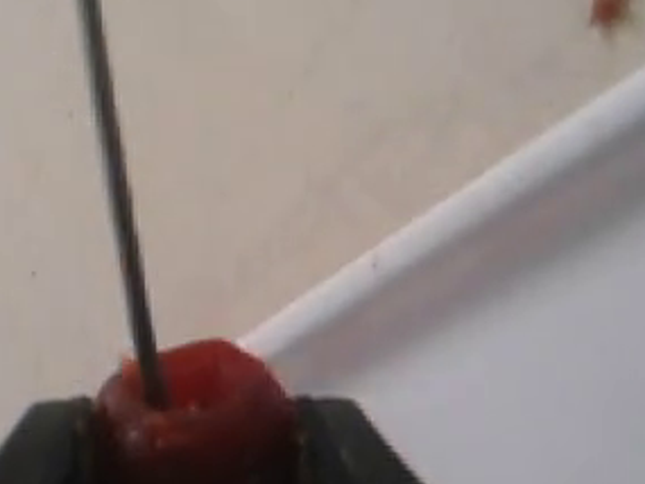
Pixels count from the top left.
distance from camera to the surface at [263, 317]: 253 mm
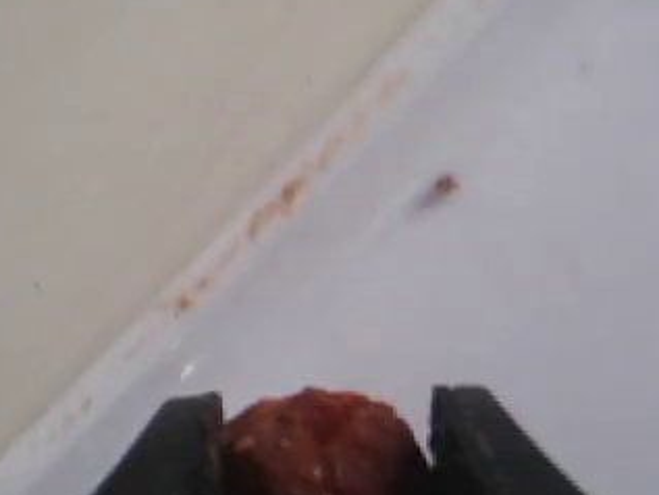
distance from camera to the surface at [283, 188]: 173 mm
